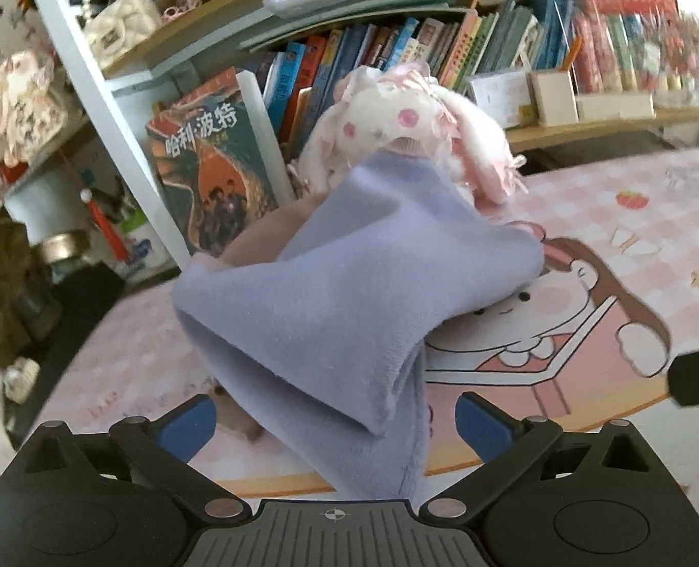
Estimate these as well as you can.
Between the pink checked table mat located at (590,199) and the lavender garment located at (315,300), the one that comes first in depth is the lavender garment.
The depth of the bookshelf located at (387,51) is 415 millimetres.
distance from the lavender garment located at (315,300) to the pink checked table mat located at (590,199) is roughly 313 millimetres
For the spot at (31,225) versus the spot at (618,172), closer to the camera is the spot at (618,172).
